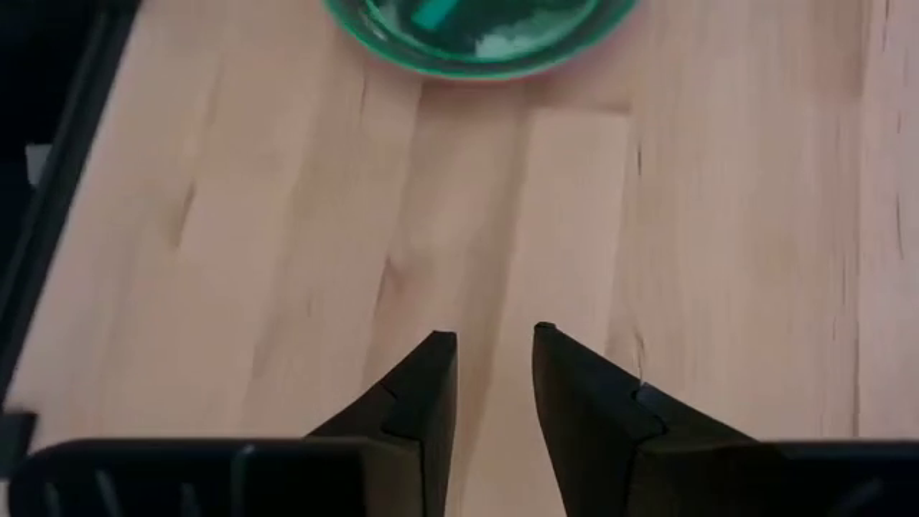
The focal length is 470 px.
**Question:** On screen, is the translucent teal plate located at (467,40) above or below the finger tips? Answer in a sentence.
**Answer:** In the photo, the translucent teal plate located at (467,40) is above the finger tips.

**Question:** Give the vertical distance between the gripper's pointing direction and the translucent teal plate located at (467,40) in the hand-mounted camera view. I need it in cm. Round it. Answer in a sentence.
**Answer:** For the arm to point straight at the translucent teal plate located at (467,40), its up/down shift in the gripper's own frame is 7 centimeters up.

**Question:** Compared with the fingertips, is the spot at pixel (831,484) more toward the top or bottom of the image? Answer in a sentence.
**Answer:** The spot at pixel (831,484) is closer to the bottom edge than the fingertips.

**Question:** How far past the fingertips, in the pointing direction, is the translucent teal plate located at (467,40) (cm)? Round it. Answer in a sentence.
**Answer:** Along the gripper's pointing direction, the translucent teal plate located at (467,40) lies ahead of the fingertips by 13 centimeters.

